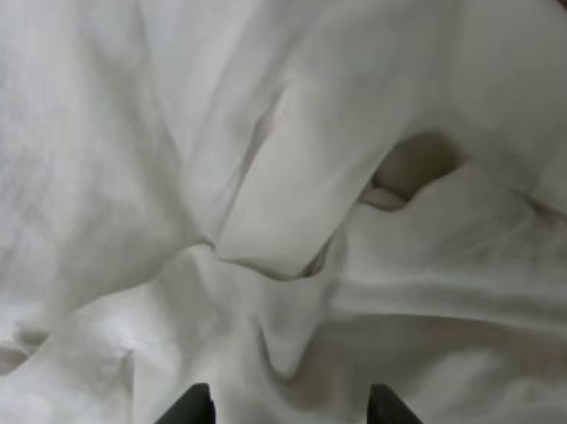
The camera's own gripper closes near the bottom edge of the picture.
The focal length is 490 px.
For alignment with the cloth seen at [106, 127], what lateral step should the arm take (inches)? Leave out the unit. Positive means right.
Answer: -1.6
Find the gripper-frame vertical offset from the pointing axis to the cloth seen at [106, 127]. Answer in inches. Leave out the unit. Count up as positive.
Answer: 1.8
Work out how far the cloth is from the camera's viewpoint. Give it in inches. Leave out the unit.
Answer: 4.2
